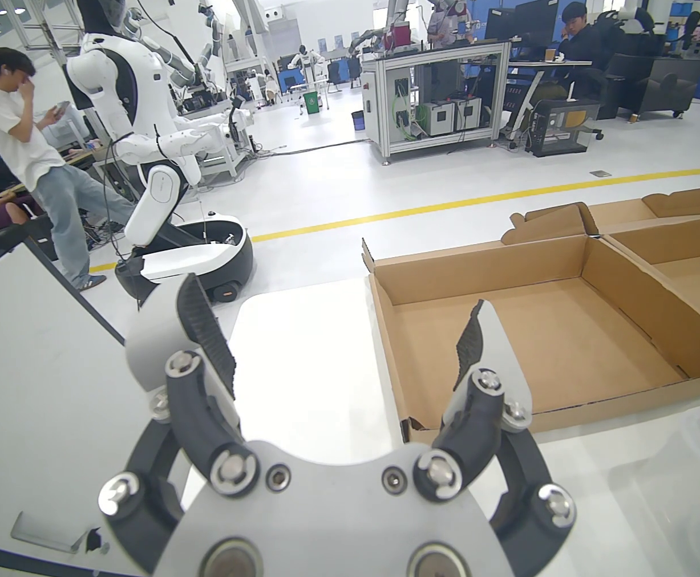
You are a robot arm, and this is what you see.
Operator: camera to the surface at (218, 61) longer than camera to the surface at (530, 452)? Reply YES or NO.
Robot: YES
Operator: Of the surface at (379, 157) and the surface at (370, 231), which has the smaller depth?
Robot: The surface at (370, 231)
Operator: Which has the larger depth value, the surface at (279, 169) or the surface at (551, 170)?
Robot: The surface at (279, 169)
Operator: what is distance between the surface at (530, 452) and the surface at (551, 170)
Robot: 9.6 ft
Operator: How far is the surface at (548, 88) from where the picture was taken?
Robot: 8.4 ft
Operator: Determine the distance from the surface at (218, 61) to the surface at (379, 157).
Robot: 9.6 ft
